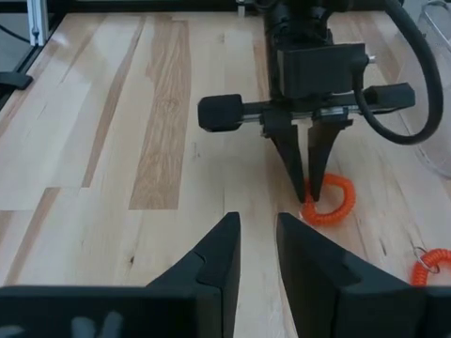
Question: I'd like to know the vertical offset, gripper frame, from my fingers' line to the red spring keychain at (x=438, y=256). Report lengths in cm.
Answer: Down 9.9 cm.

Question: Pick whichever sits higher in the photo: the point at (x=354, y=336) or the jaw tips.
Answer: The jaw tips.

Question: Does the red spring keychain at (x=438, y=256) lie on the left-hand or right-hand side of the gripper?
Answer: Right.

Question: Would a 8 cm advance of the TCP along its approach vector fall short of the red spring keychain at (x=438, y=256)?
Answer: Yes.

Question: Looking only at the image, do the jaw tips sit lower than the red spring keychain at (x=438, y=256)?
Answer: No.

